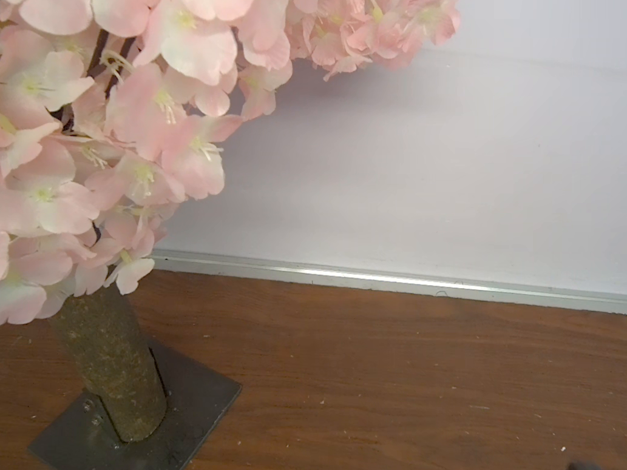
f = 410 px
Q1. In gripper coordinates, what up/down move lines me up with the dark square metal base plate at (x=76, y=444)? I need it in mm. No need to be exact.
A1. 250mm down

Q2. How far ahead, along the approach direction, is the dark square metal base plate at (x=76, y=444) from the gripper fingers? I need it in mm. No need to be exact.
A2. 191mm

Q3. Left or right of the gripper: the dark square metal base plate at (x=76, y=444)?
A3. Left

